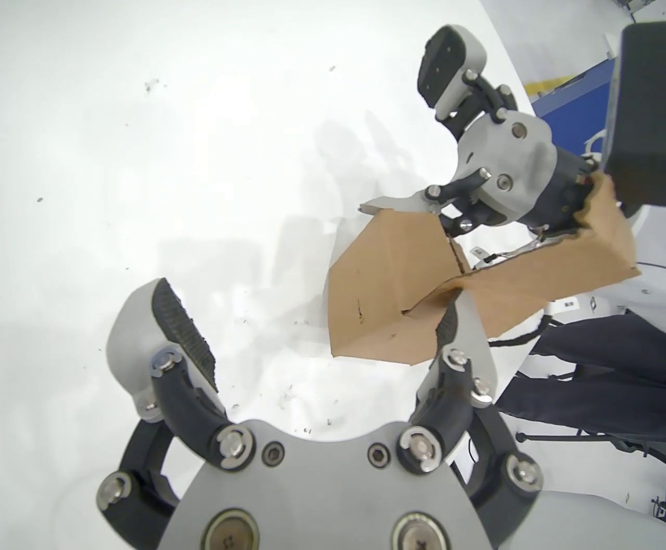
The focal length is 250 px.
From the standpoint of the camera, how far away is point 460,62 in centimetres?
15.9

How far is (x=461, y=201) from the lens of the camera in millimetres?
174

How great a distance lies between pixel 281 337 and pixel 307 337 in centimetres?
2.3

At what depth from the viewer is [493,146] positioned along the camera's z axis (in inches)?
6.35

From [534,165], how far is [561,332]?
1024 mm

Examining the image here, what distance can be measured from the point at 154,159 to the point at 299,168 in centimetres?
11.5

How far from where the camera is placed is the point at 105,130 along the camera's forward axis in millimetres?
164

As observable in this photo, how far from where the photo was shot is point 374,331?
148 millimetres

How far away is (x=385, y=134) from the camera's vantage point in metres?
0.276

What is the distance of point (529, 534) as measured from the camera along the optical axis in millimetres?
290

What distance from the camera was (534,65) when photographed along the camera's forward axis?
193.2 centimetres

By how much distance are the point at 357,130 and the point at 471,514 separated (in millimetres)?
296

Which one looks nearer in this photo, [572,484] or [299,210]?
[299,210]

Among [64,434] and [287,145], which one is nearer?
[64,434]

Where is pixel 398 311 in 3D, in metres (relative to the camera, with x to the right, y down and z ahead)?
(0.038, 0.015, 0.127)

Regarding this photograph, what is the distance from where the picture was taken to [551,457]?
1.592 meters

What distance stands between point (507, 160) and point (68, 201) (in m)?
0.293

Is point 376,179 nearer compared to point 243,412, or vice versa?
point 243,412

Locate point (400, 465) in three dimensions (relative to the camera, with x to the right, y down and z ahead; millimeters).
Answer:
(17, 41, 54)

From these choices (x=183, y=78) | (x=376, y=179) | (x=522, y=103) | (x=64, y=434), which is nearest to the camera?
(x=64, y=434)

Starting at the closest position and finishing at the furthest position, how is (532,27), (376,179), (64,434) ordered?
(64,434), (376,179), (532,27)

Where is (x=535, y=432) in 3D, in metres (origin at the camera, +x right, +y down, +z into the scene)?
(1.346, 0.960, 1.476)

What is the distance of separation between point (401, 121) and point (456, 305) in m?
0.277
